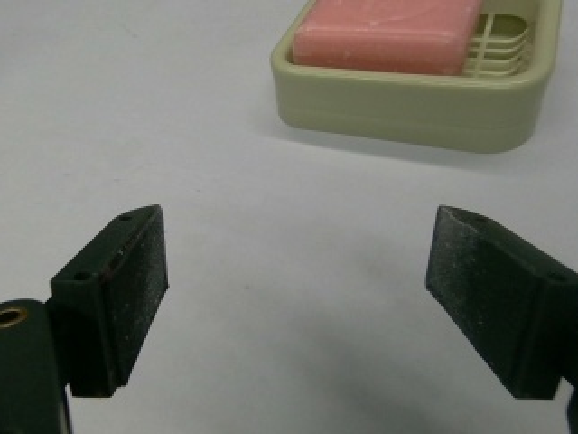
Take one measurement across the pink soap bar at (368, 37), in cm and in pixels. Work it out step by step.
Actual span ≈ 7.5 cm
Opposite edges: (295, 37), (470, 37)
Span in the image = 470 - 295 = 175 px
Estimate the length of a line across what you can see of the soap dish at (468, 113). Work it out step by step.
Actual span ≈ 11.2 cm
Opposite edges: (275, 75), (548, 75)
Span in the image = 548 - 275 = 273 px
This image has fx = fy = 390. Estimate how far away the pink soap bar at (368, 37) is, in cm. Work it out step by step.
Depth = focal length * actual span / span in the image = 390 * 7.5 / 175 = 16.7 cm
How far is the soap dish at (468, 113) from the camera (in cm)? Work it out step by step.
Depth = focal length * actual span / span in the image = 390 * 11.2 / 273 = 16.0 cm
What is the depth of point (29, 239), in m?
0.21
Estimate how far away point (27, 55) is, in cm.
35.0
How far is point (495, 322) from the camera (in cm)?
7.8
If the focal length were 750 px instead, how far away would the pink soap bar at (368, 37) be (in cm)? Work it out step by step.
Depth = focal length * actual span / span in the image = 750 * 7.5 / 175 = 32.1 cm
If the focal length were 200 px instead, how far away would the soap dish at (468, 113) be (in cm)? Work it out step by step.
Depth = focal length * actual span / span in the image = 200 * 11.2 / 273 = 8.2 cm
